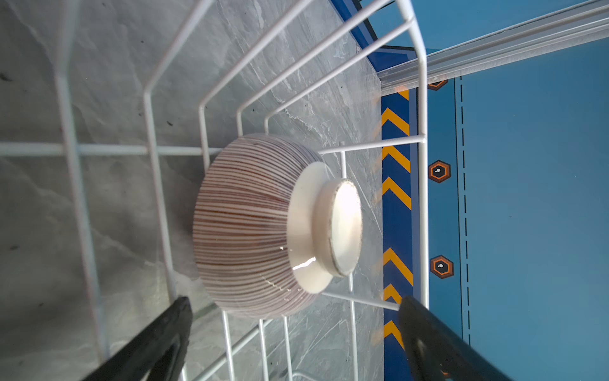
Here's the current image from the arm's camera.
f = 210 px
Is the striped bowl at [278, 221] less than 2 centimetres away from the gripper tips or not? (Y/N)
N

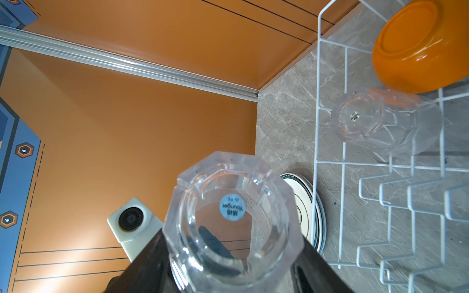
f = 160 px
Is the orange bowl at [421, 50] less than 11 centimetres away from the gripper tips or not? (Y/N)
N

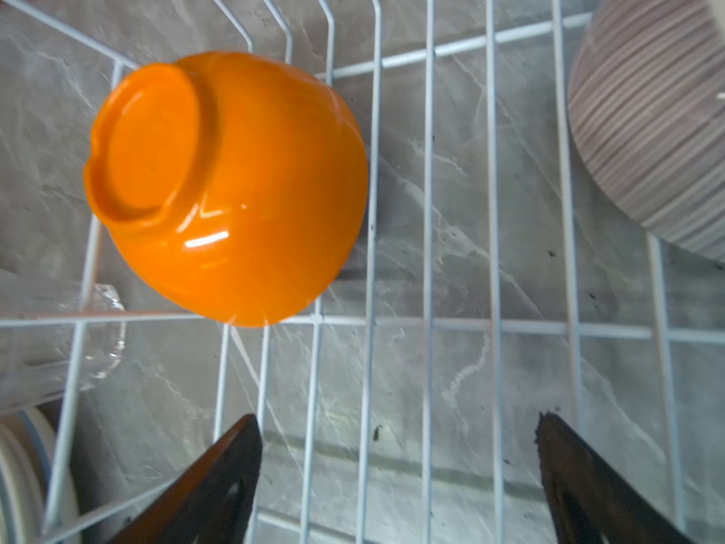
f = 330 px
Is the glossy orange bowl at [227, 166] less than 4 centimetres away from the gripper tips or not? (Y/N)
N

